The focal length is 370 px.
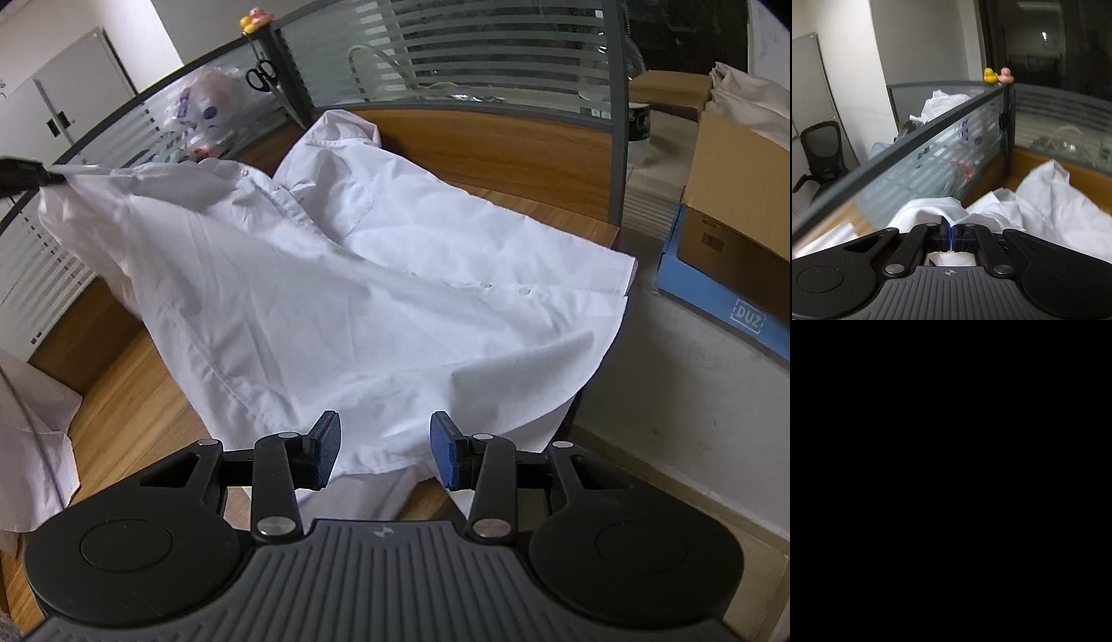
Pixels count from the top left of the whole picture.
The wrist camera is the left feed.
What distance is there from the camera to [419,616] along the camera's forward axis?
1.51 inches

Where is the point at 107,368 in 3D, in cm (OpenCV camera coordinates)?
(-54.6, 5.6, 52.8)

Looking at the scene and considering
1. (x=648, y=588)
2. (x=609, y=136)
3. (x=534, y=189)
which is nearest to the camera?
(x=648, y=588)

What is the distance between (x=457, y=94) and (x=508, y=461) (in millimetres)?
498

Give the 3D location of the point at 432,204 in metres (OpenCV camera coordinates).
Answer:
(0.042, -0.169, 0.444)

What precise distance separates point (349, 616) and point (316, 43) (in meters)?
0.710

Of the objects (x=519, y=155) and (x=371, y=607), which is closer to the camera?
(x=371, y=607)

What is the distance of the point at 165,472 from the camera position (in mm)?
70

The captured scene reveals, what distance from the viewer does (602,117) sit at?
1.018 feet

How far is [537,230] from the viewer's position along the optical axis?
37.2 cm

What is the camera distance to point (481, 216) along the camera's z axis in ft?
1.346

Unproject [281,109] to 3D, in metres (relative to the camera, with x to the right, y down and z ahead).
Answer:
(-0.229, -0.443, 0.587)

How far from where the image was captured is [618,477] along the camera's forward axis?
6.8 cm

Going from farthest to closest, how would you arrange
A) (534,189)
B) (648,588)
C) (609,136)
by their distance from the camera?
(534,189)
(609,136)
(648,588)

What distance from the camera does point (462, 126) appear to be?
44.3 cm

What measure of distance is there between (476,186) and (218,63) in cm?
51.9

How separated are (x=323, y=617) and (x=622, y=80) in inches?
17.75

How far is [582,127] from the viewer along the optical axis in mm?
335

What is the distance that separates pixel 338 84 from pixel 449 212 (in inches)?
13.63

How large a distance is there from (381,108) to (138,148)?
42.1 cm

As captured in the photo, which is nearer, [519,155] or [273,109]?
[519,155]

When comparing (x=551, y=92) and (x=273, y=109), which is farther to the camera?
(x=273, y=109)

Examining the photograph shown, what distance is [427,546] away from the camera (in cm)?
5.3
